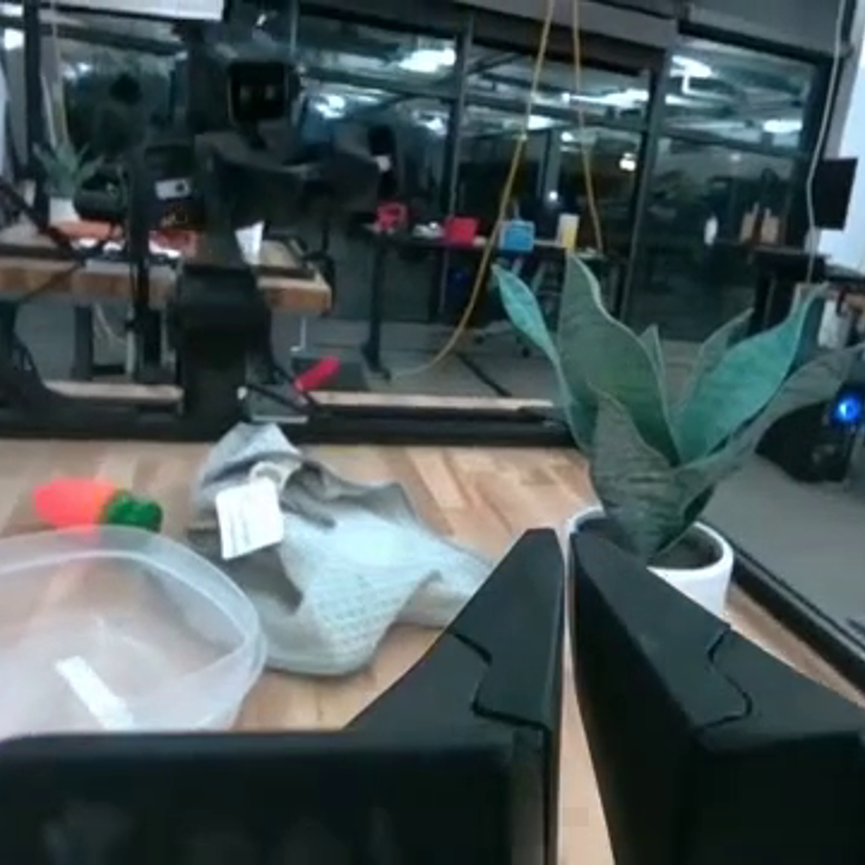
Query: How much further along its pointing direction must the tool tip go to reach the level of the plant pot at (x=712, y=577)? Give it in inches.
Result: ~10.7 inches
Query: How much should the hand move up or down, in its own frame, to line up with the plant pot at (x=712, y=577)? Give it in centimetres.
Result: Down by 16.8 centimetres
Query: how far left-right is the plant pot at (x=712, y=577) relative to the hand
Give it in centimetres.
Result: Right by 9.9 centimetres
